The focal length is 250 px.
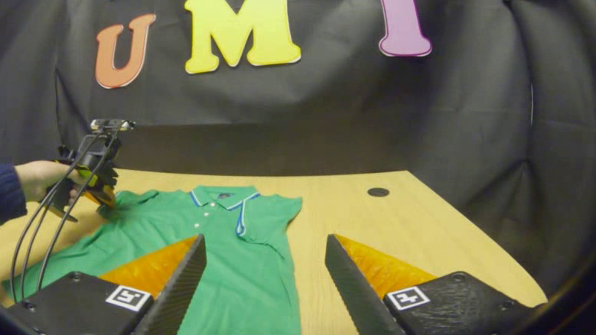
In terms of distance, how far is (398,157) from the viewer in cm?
65.6

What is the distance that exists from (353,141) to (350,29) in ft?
1.10

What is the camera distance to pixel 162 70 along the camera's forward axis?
60.9 cm

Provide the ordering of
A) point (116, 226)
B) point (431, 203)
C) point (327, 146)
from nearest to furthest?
point (116, 226), point (431, 203), point (327, 146)

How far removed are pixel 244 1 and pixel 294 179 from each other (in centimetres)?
59.7

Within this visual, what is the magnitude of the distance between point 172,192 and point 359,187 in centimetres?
45.8

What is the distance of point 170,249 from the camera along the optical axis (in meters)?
0.12

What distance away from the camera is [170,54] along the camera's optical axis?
1.952 ft

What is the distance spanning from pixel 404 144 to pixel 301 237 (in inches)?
16.46

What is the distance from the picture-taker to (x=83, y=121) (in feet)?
2.10

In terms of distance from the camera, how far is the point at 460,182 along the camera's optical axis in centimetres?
60.2

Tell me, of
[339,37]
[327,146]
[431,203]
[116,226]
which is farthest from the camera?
[327,146]

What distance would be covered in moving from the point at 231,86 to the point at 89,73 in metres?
0.61

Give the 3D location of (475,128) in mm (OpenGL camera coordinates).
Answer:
(506, 97, -545)

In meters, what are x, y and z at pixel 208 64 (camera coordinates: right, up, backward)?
(-0.249, 0.325, -0.597)

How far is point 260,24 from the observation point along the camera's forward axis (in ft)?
1.80

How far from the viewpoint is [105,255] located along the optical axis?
292 mm

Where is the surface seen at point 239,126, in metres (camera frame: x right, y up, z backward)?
(-0.159, 0.124, -0.639)

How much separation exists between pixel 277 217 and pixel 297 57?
0.44 metres

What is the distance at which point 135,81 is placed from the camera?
24.33 inches

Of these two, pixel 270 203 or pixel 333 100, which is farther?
pixel 333 100

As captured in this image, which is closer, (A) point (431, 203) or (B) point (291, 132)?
(A) point (431, 203)

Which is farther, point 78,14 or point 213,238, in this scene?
point 78,14
